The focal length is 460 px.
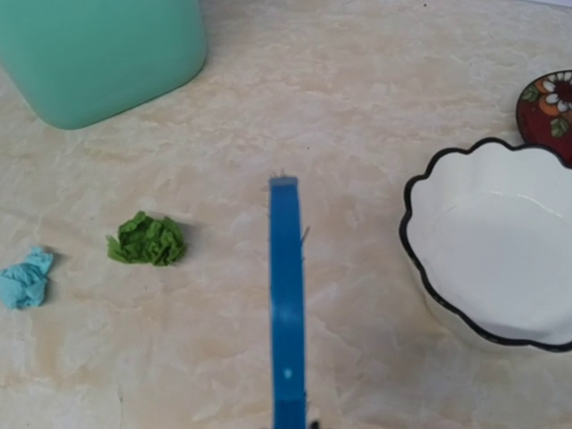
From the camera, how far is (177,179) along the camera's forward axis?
1.150 feet

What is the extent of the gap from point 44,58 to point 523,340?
0.385m

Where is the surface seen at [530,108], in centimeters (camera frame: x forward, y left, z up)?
(33.5, -20.0, 8.6)

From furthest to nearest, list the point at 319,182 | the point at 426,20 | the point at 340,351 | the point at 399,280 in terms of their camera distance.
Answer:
the point at 426,20 → the point at 319,182 → the point at 399,280 → the point at 340,351

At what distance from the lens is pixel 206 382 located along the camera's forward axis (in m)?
0.251

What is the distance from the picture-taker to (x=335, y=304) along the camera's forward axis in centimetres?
27.3

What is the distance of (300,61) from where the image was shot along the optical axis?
425mm

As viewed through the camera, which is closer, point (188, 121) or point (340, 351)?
point (340, 351)

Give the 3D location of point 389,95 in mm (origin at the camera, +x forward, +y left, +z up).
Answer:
(382, -93, 103)

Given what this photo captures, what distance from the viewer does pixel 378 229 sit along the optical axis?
301 mm

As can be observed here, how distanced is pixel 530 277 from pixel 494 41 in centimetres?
27.3

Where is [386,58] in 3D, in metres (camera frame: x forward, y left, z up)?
(0.414, -0.100, 0.148)

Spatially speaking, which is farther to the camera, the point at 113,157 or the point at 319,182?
the point at 113,157

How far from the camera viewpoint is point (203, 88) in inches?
16.46

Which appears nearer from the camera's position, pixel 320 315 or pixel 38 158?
pixel 320 315

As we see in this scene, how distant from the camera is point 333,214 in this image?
0.313m

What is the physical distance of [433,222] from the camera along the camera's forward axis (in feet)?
0.926

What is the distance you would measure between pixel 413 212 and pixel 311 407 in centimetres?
12.3

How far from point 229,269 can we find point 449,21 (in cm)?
35.4

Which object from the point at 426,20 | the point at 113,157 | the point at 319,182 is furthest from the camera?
the point at 426,20

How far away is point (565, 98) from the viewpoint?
0.344 m

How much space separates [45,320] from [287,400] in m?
0.249

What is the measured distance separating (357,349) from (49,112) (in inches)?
13.11
